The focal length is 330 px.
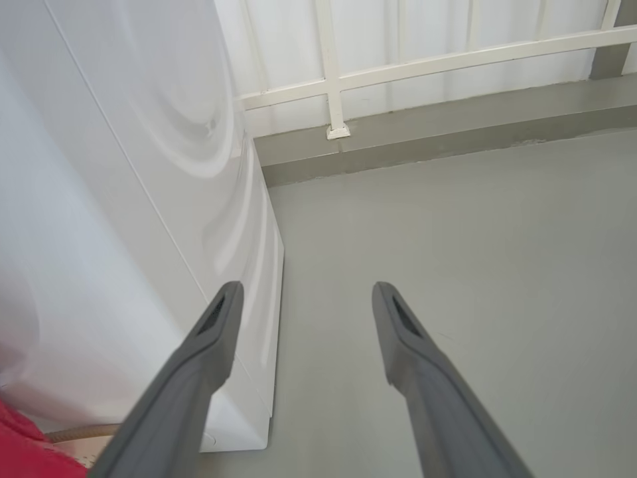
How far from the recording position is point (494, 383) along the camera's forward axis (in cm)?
46.2

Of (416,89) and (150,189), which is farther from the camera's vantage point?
(416,89)

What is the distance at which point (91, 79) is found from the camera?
0.182 meters

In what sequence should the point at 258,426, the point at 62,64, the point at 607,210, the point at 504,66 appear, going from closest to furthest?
the point at 62,64 < the point at 258,426 < the point at 607,210 < the point at 504,66

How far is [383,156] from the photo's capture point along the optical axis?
93.8cm

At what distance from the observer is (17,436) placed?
0.292m

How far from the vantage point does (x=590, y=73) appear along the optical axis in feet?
3.459

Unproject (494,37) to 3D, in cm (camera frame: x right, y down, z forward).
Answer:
(49.5, -56.8, 93.7)

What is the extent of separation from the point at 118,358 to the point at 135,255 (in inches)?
4.94

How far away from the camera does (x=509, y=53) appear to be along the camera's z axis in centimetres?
90.7

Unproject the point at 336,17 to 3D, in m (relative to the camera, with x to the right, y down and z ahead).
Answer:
(0.048, -0.596, 0.876)

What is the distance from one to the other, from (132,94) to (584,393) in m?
0.604

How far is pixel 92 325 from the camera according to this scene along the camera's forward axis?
9.51 inches

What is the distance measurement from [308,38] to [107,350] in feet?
2.973

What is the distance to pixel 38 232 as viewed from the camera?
0.183 m

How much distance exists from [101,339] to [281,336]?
0.353 m

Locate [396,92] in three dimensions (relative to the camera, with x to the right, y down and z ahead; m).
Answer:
(0.251, -0.470, 1.067)

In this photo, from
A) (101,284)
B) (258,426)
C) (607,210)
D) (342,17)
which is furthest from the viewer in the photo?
(342,17)

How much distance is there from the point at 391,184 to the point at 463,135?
24.8 centimetres

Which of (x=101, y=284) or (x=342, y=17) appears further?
(x=342, y=17)

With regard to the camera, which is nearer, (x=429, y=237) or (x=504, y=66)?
(x=429, y=237)

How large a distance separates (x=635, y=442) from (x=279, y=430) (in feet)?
1.416

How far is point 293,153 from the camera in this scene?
0.962 m
